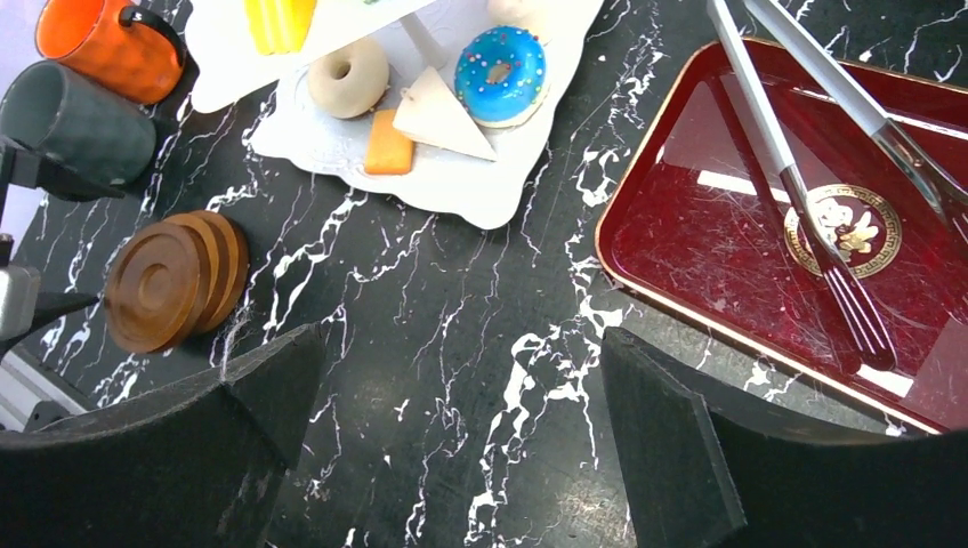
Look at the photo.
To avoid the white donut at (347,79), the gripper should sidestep right.
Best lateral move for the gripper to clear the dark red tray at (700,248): left.
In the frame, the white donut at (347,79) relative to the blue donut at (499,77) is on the left.
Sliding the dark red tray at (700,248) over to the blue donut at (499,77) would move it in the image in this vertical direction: up.
